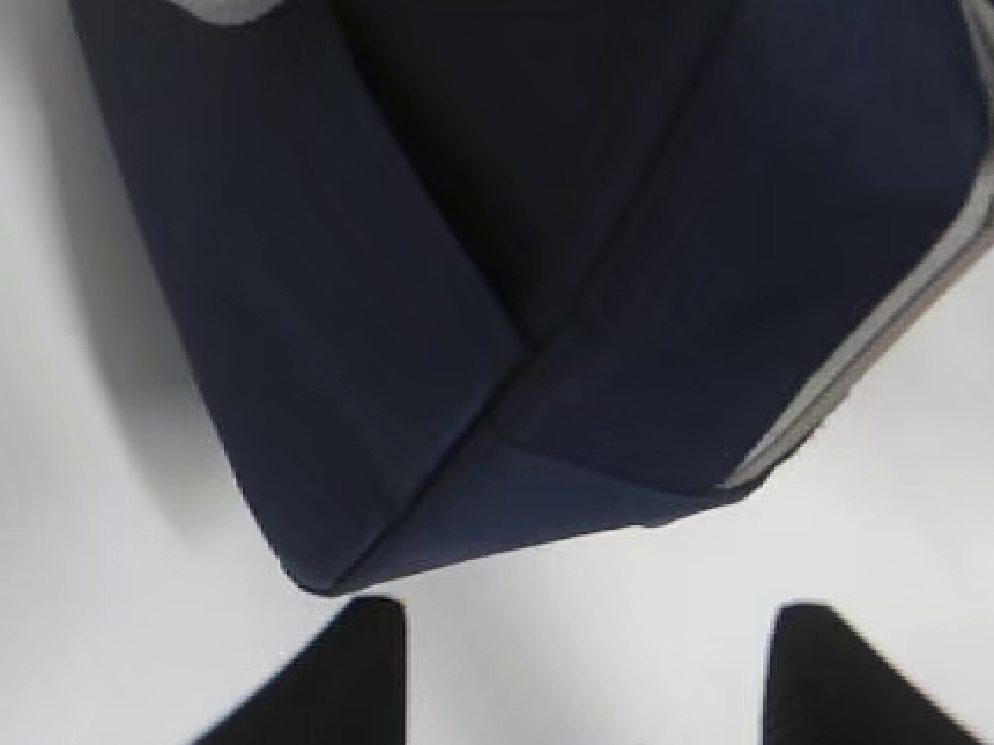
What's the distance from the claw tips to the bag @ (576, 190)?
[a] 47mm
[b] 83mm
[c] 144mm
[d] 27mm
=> b
